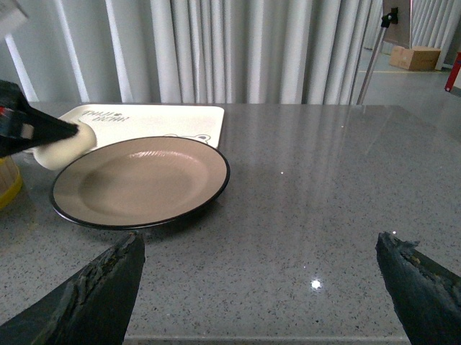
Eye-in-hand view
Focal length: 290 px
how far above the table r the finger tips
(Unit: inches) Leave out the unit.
6.5
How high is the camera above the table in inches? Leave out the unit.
9.3
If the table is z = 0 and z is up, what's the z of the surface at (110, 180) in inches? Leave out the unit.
0.8
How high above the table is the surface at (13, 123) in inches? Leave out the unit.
5.4
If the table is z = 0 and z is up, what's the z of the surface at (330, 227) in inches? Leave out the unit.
0.0
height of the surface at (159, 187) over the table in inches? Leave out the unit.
0.7
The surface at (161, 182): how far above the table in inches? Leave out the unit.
0.7
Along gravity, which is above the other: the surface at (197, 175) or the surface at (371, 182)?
surface at (197, 175)
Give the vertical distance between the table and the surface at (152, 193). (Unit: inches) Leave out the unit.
0.6
